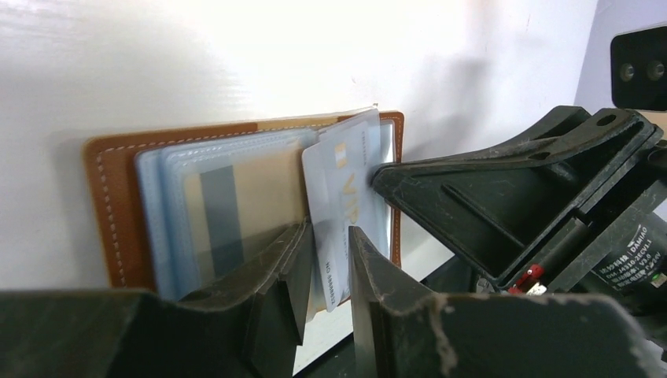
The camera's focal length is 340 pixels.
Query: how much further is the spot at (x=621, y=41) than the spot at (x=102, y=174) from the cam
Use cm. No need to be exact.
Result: roughly 9 cm
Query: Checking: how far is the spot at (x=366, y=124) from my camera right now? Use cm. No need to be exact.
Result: roughly 18 cm
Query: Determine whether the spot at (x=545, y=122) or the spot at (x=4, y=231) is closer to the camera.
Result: the spot at (x=4, y=231)
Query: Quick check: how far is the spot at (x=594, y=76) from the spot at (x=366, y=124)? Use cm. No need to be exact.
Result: roughly 58 cm
